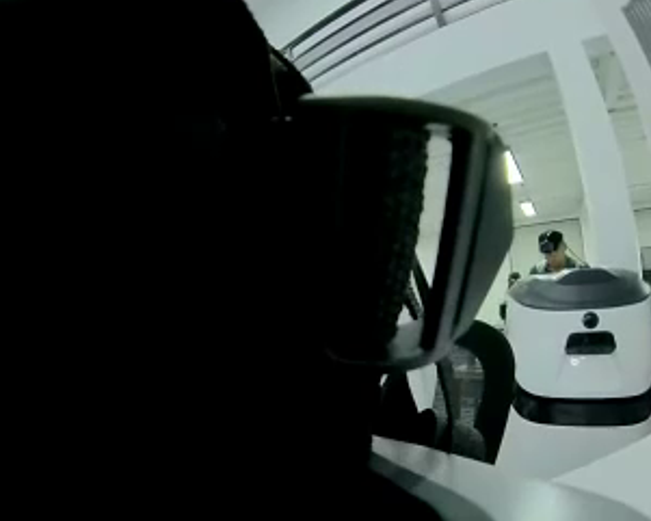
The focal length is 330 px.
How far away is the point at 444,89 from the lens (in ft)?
7.01

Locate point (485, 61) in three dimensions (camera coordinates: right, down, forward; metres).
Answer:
(1.084, -1.296, 1.901)

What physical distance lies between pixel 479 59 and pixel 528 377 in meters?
1.97

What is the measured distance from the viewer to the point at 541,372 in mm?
1013

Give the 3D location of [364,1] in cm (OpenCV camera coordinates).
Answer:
(43.4, -242.6, 262.5)

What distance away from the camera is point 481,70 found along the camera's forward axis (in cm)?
192.3

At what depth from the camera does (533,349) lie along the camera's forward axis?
1046mm

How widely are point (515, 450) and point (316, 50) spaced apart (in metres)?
3.43

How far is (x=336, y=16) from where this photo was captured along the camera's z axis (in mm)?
2794

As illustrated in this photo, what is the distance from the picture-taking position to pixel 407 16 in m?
2.40

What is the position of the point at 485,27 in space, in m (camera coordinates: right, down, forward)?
(1.124, -1.561, 1.874)

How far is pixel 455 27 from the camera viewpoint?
199.4cm

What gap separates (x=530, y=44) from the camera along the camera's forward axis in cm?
172.4

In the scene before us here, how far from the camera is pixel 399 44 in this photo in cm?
244.2

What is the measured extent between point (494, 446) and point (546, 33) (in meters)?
2.41
